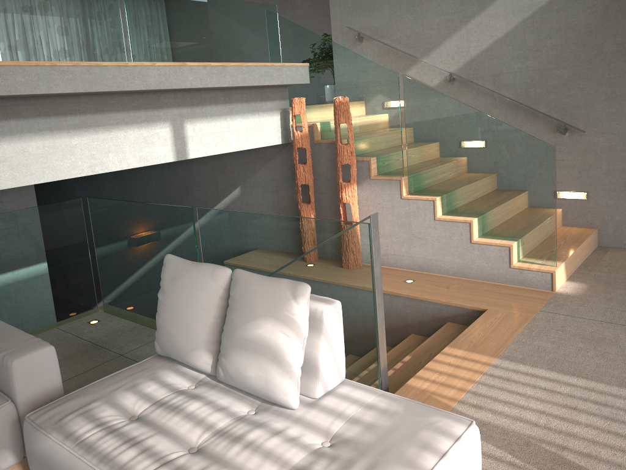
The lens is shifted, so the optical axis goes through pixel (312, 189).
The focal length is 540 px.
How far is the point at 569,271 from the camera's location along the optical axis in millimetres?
4448

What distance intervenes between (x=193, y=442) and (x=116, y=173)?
6404 millimetres

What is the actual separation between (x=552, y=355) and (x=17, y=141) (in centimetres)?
359

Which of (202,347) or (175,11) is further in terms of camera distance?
(175,11)

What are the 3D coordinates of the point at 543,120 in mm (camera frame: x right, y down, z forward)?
(2281, -686, 5353)

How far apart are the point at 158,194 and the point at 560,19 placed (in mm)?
5183

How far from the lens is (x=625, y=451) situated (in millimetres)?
2326

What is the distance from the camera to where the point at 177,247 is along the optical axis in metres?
3.71

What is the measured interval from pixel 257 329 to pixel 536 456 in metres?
1.34

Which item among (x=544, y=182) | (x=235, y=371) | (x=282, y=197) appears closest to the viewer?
(x=235, y=371)

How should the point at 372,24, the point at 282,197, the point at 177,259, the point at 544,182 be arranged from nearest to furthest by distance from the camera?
1. the point at 177,259
2. the point at 544,182
3. the point at 282,197
4. the point at 372,24

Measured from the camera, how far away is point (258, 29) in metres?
5.03

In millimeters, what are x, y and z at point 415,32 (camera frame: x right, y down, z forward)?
(1146, -1760, 6044)

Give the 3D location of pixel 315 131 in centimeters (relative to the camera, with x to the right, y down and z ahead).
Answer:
(2, -58, 538)

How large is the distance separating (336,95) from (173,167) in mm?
2720

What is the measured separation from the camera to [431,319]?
427cm

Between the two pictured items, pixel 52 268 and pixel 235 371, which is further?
pixel 52 268

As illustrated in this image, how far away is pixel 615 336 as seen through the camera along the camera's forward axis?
3374 mm

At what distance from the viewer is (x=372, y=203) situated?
5.10m

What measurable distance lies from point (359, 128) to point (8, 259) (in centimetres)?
312

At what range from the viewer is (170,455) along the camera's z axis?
6.27 ft

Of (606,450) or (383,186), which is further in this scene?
(383,186)

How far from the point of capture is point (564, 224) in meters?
5.40
